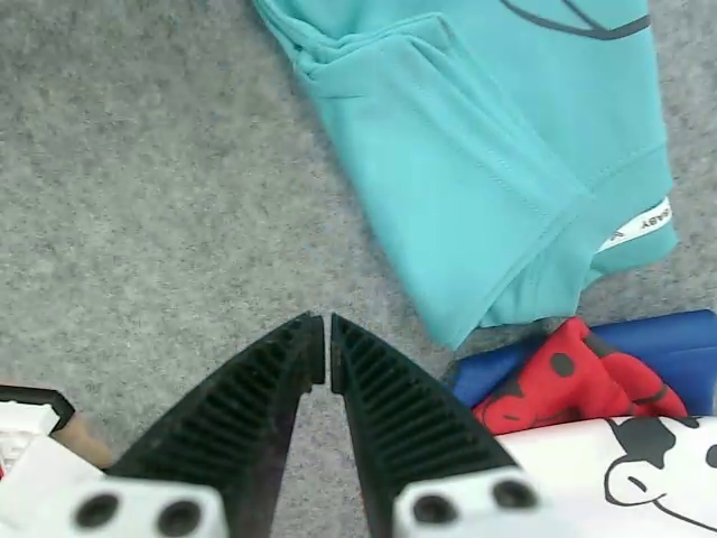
Q1. Could you estimate how far the blue shirt at (x=627, y=341) is from the camera? In m, please. Tell me briefly.
A1. About 0.245 m.

Q2. Depth reading at the surface at (x=115, y=438)? In m, please. Tell me briefly.
A2. 0.254 m.

Q3. In this picture, how far from the camera is the surface at (x=532, y=328)? In m, please. Answer in a sentence.
A3. The depth is 0.257 m.

Q4. How far away does the surface at (x=66, y=224) sit from the point where this was shot? In m, please. Tell me briefly.
A4. Roughly 0.215 m.

Q5. So how far away from us is the surface at (x=117, y=44) in this picture? In m, please. Tell me briefly.
A5. Looks like 0.194 m.

Q6. Depth reading at the surface at (x=713, y=288)? In m, please. Tell me briefly.
A6. Estimated at 0.263 m.

